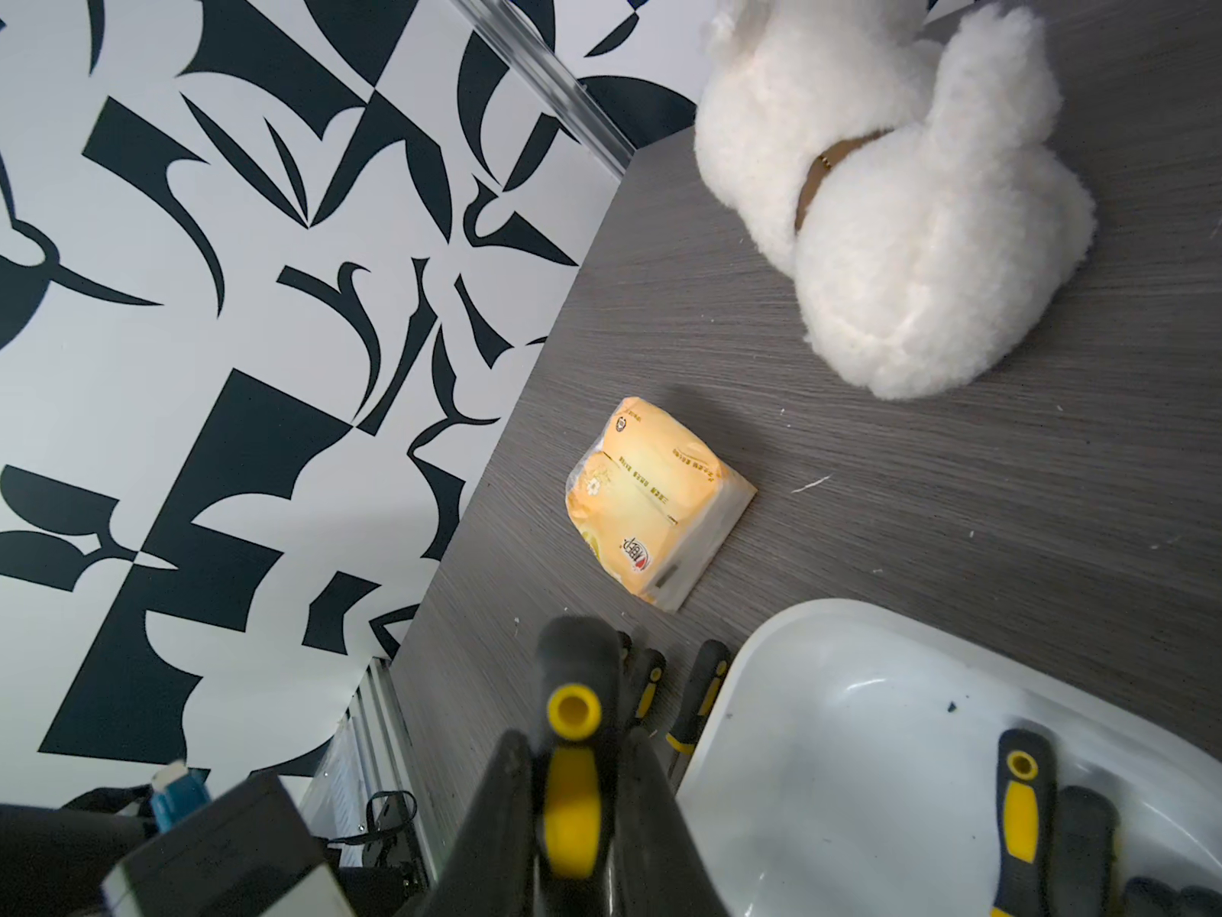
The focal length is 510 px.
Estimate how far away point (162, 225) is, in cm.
50.4
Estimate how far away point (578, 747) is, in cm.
7.5
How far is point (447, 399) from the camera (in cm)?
68.6
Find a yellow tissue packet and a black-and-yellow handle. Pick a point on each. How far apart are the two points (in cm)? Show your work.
Yellow tissue packet: at (653, 494), depth ≈ 34.1 cm
Black-and-yellow handle: at (714, 657), depth ≈ 29.0 cm
Offset across the image ≈ 8.7 cm
Depth offset = 34.1 − 29.0 = 5.1 cm
Straight-line distance = √(offset across the image² + depth offset²) = √(8.7² + 5.1²) = 10.1 cm
